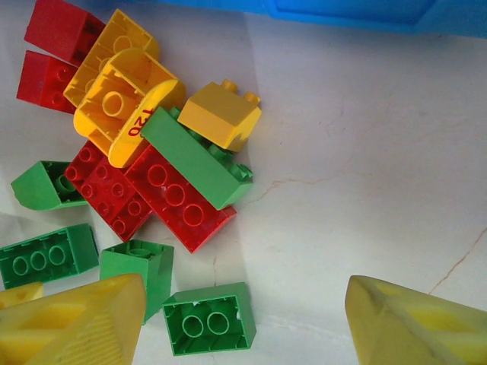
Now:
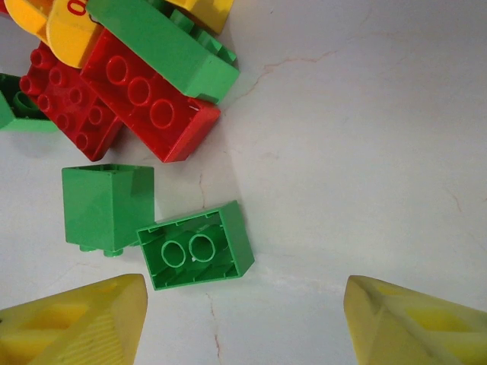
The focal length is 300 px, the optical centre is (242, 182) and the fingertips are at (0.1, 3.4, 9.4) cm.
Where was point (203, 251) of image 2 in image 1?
[219, 326]
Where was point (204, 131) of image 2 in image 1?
[222, 227]
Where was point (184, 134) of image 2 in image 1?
[211, 234]
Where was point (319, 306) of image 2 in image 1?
out of view
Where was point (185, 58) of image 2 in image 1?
[218, 182]
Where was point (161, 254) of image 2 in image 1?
[182, 325]
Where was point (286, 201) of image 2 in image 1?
[284, 284]
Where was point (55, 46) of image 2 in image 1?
[112, 158]
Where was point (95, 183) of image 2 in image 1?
[132, 266]
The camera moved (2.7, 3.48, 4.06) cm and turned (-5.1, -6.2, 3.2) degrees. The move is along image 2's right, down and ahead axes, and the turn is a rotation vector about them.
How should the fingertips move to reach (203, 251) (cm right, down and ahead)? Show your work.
Same point in image 1: (219, 326)
Lens distortion: small
Corrected for the turn = (219, 326) rotated by (5.1, 6.2, -3.2) degrees = (259, 294)
Parallax in x = 259 - 203 = 56 px
Pixels from centre = 259 - 242 = 17 px
Depth = (focal length * move right - pixels from centre * move ahead) / parallax = (300 * 2.7 - 17 * 4.06) / 56 = (810 - 69.02) / 56 = 740.98 / 56 = 13.2 cm
Right of the camera = (x - centre x) * depth / focal length = (203 - 242) * 13.2 / 300 = -1.7 cm
Down from the camera = (y - centre y) * depth / focal length = (251 - 182) * 13.2 / 300 = 3.0 cm
Offset = (right, down, depth) - fingertips = (-1.7, 3.0, 13.2) - (0.1, 3.4, 9.4) = (-1.8, -0.4, 3.8) cm
Between the fingers? no
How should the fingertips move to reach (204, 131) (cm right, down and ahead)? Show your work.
Same point in image 1: (222, 227)
Lens distortion: small
Corrected for the turn = (222, 227) rotated by (5.1, 6.2, -3.2) degrees = (256, 200)
Parallax in y = 200 - 131 = 69 px
Pixels from centre = 200 - 182 = 18 px
Depth = (focal length * move down - pixels from centre * move ahead) / parallax = (300 * 3.48 - 18 * 4.06) / 69 = (1044 - 73.08) / 69 = 970.92 / 69 = 14.1 cm
Right of the camera = (x - centre x) * depth / focal length = (204 - 242) * 14.1 / 300 = -1.8 cm
Down from the camera = (y - centre y) * depth / focal length = (131 - 182) * 14.1 / 300 = -2.4 cm
Offset = (right, down, depth) - fingertips = (-1.8, -2.4, 14.1) - (0.1, 3.4, 9.4) = (-1.9, -5.8, 4.7) cm
Between the fingers? no
